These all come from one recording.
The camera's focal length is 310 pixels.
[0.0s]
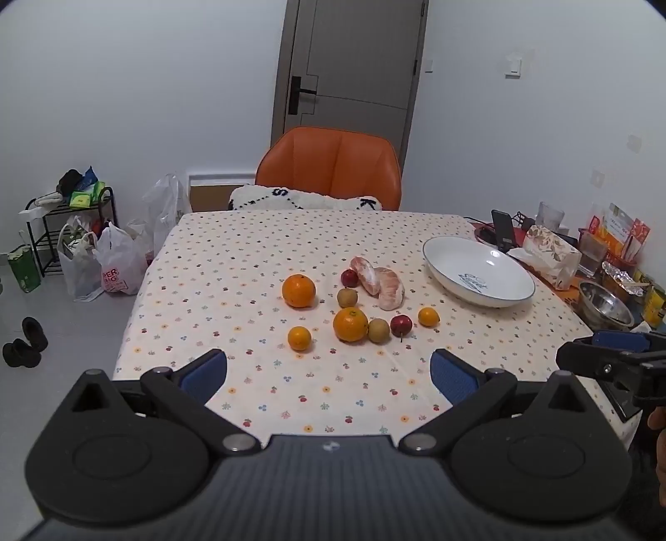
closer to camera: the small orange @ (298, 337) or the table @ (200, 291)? The small orange
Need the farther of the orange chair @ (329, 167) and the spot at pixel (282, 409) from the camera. The orange chair @ (329, 167)
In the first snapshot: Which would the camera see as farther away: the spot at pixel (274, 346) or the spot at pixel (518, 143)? The spot at pixel (518, 143)
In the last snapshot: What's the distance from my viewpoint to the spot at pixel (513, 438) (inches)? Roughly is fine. About 2 inches
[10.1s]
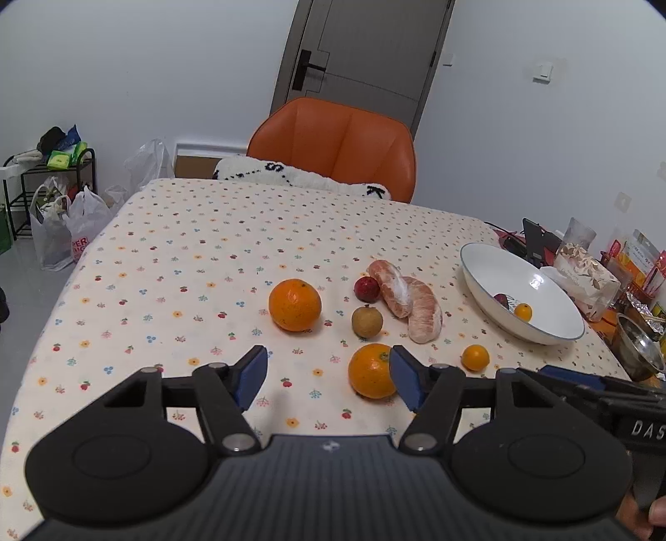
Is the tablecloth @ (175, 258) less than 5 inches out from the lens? No
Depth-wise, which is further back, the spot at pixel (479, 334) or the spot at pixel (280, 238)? The spot at pixel (280, 238)
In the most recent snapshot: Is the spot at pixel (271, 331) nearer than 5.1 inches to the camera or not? No
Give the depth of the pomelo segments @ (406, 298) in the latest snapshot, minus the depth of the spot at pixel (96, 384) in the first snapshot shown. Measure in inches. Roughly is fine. 8 inches
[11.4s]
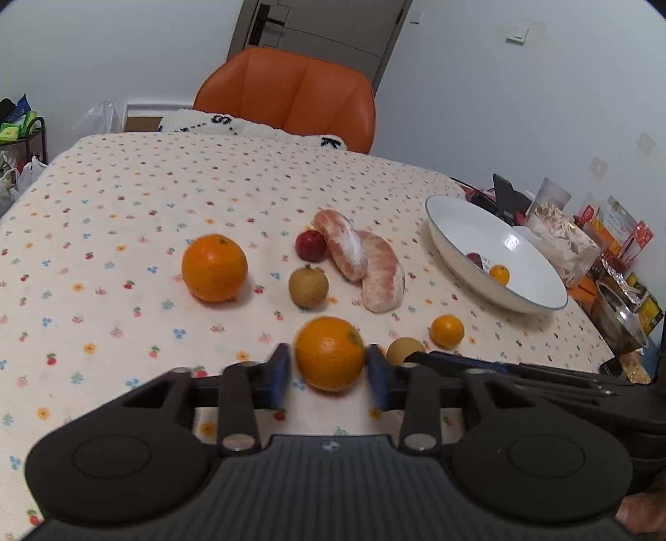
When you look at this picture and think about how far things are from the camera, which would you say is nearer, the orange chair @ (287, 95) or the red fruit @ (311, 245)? The red fruit
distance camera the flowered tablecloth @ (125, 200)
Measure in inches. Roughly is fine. About 9 inches
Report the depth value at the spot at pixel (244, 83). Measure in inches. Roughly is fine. About 27 inches
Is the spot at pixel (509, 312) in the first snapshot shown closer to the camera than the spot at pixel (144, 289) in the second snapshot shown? No
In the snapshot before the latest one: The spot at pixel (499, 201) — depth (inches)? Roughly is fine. About 46 inches
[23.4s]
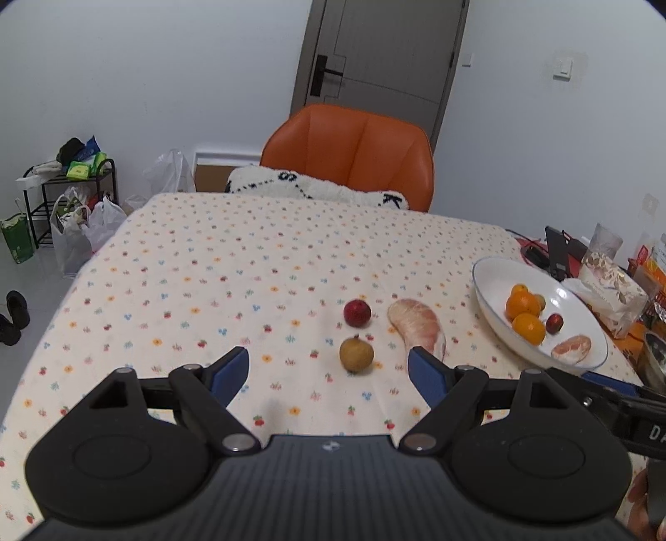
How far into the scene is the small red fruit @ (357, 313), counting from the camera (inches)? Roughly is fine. About 11 inches
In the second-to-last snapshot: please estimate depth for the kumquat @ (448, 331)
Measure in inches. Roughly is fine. About 8 inches
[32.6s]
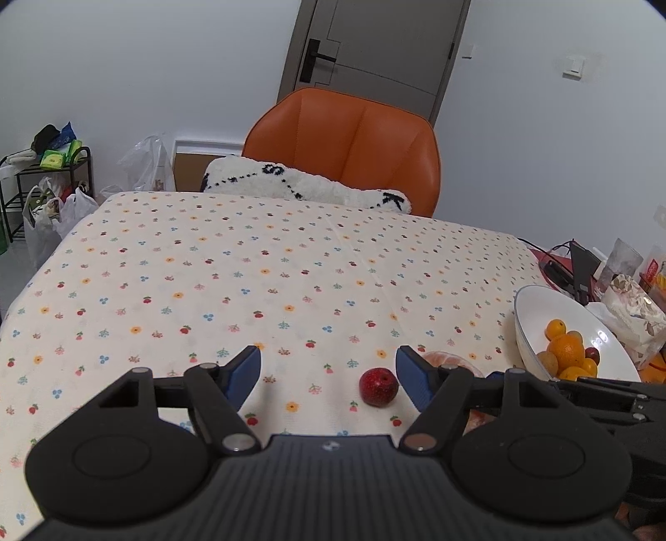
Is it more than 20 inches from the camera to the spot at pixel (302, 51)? Yes
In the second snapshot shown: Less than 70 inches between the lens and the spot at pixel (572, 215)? Yes
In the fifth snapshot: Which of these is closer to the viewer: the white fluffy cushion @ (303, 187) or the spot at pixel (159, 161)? The white fluffy cushion @ (303, 187)
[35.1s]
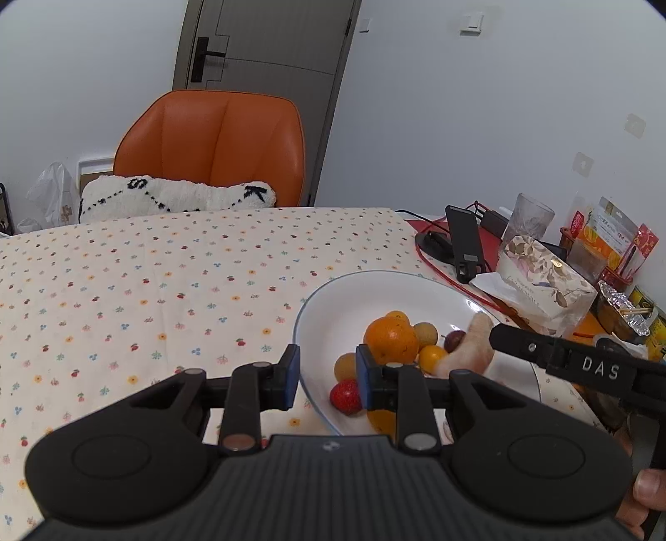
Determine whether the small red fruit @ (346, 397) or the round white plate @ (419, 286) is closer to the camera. The small red fruit
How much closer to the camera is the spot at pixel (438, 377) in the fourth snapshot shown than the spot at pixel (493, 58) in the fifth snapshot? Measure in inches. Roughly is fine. 37 inches
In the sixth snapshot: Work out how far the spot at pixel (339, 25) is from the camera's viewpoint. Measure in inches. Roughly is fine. About 50 inches
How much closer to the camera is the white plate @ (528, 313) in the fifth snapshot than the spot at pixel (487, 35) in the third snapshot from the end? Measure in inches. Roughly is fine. 32 inches
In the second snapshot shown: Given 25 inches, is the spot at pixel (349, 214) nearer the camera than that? Yes
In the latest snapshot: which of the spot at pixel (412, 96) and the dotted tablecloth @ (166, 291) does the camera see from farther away The spot at pixel (412, 96)
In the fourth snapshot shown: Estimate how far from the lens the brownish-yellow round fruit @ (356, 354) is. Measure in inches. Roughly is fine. About 9 inches
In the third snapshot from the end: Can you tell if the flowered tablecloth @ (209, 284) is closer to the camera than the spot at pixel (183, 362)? No
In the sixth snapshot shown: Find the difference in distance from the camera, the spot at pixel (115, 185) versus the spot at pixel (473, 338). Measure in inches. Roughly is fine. About 12 inches
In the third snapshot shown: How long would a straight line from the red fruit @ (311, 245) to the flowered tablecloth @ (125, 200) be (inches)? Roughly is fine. About 7 inches
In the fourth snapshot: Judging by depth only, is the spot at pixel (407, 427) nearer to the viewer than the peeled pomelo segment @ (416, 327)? Yes
